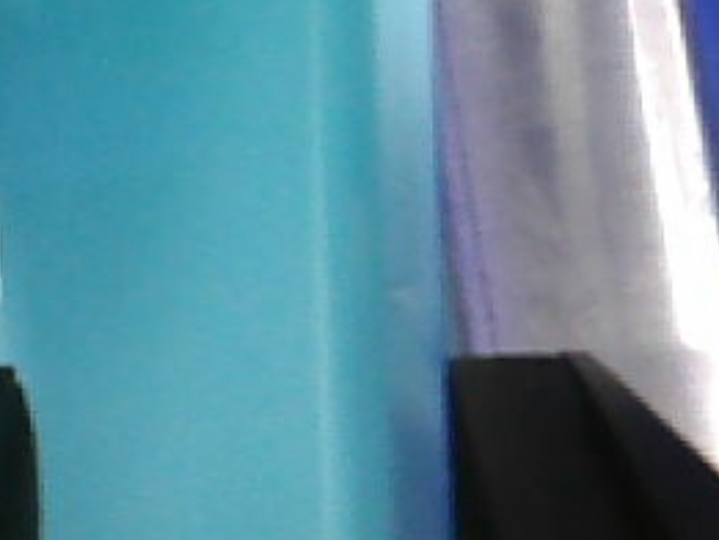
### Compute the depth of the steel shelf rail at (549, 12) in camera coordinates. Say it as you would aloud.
two hundred thirteen millimetres

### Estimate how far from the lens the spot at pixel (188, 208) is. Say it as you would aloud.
two hundred eight millimetres

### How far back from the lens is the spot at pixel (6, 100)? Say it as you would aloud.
two hundred five millimetres

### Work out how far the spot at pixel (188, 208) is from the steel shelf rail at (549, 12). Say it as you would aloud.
sixty-four millimetres

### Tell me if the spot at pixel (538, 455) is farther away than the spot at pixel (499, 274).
no

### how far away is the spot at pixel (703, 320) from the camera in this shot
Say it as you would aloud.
two hundred nine millimetres

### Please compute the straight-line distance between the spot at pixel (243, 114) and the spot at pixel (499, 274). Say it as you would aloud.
forty-six millimetres

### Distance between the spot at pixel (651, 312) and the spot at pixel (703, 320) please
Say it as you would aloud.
eight millimetres

